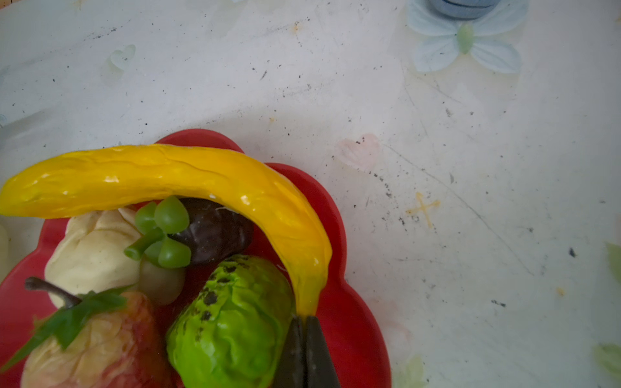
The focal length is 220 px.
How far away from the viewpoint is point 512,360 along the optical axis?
5.49 inches

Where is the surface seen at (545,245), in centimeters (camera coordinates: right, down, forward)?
(16.8, 2.5, 15.2)

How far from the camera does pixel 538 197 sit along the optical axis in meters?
0.159

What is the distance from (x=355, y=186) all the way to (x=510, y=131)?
0.128 meters

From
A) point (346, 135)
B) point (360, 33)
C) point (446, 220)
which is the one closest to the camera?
point (446, 220)

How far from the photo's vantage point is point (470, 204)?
165 millimetres

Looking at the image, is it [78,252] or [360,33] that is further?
[360,33]

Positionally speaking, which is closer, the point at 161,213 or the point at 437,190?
the point at 161,213

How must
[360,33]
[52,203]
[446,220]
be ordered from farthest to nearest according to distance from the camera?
1. [360,33]
2. [446,220]
3. [52,203]

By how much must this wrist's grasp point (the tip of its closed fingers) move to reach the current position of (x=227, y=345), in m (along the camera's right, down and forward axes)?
(-0.034, 0.009, 0.005)

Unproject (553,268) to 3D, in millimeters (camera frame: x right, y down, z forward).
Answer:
(170, 39, 148)

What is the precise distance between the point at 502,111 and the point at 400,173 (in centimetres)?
9.5

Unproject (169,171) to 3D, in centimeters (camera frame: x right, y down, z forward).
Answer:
(-7.0, -1.6, 11.3)

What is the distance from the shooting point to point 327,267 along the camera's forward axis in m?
0.100

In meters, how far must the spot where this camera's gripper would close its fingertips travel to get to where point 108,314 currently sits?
0.088

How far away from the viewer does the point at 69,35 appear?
28.3 centimetres

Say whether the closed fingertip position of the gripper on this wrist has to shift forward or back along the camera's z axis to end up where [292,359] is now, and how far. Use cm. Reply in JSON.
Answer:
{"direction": "back", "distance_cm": 2.5}

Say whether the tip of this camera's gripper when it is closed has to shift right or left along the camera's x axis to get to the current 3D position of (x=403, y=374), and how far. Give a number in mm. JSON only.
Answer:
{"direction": "right", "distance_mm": 68}

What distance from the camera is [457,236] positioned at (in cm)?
16.1

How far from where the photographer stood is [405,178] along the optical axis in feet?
0.578

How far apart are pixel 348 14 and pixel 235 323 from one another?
0.274 m

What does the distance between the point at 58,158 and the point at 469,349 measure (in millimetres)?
264

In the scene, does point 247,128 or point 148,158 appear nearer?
point 148,158

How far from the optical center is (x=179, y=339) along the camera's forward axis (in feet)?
0.351

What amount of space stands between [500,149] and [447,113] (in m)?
0.048

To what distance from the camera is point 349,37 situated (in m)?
0.215

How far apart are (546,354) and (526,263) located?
0.052 meters
